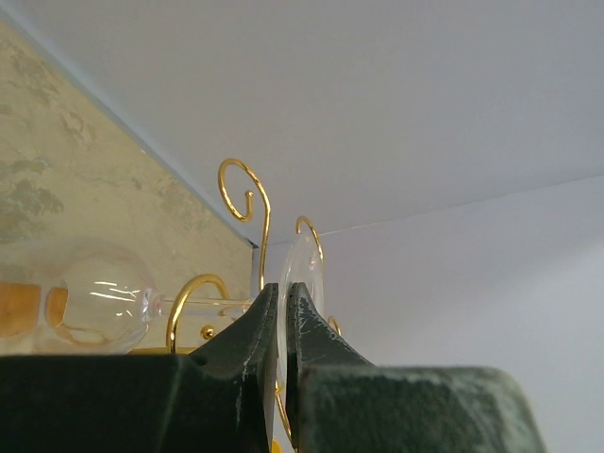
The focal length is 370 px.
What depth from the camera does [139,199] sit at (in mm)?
607

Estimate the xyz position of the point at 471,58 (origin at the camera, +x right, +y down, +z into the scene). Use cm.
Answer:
(24.7, -25.7, 54.5)

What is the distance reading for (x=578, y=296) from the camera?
705mm

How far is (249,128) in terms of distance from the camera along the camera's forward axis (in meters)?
0.656

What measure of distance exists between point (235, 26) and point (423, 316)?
650 mm

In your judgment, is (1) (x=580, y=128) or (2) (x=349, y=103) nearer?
(2) (x=349, y=103)

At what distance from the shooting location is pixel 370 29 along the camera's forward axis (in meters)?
0.508

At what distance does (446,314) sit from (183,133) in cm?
63.8

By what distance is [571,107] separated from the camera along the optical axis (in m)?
0.626

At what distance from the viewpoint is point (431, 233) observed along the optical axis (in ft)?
2.852

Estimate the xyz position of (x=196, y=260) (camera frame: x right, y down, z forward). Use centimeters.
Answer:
(-21.7, 6.2, 72.5)

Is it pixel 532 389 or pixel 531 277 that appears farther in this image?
pixel 531 277

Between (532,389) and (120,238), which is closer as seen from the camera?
(120,238)

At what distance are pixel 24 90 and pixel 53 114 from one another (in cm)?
4.1

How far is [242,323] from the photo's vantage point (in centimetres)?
9.9

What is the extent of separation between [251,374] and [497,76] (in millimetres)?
654

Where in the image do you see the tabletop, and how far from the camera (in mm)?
[57, 142], 483 mm

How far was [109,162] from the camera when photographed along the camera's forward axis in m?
0.562
